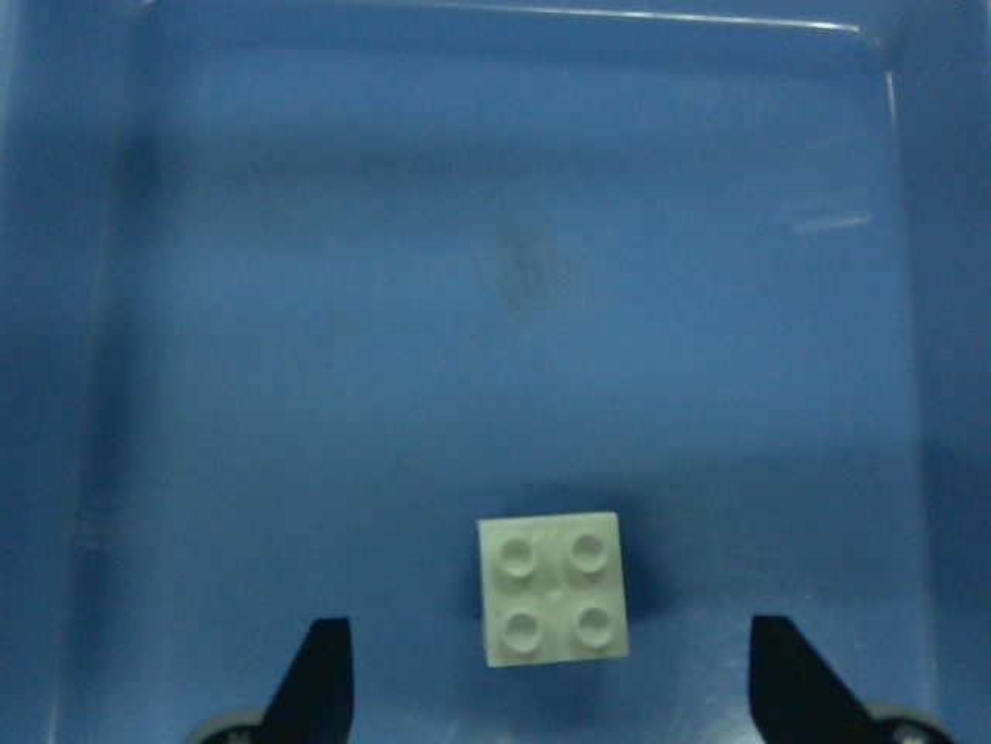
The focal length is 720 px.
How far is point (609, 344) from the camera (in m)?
0.201
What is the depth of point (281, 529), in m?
0.189
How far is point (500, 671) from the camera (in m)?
0.186
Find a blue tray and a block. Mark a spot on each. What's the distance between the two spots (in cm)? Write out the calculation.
Blue tray: at (366, 279), depth ~ 20.0 cm
Block: at (552, 569), depth ~ 17.1 cm
Gap in the image plane ~ 8.8 cm
Depth gap = 20.0 - 17.1 = 2.9 cm
Distance = sqrt(gap in the image plane**2 + depth gap**2) = sqrt(8.8**2 + 2.9**2) = 9.3 cm
